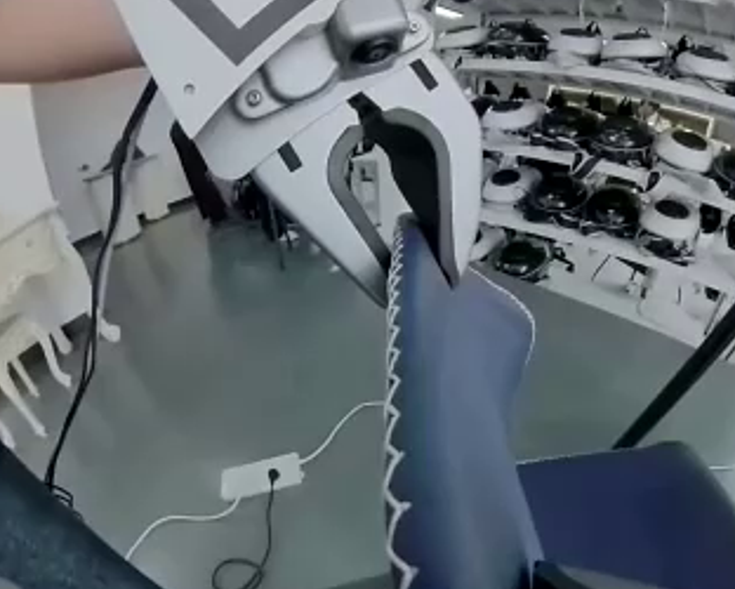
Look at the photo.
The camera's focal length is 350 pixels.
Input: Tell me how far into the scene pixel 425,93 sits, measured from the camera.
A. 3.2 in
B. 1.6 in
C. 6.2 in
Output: C. 6.2 in
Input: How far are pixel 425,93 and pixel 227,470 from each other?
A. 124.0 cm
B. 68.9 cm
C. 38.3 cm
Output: A. 124.0 cm
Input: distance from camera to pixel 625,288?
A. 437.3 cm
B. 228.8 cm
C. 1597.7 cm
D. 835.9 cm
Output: B. 228.8 cm
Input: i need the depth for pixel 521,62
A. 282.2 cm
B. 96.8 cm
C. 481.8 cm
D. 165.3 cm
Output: D. 165.3 cm
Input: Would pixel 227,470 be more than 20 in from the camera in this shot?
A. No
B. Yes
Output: B. Yes
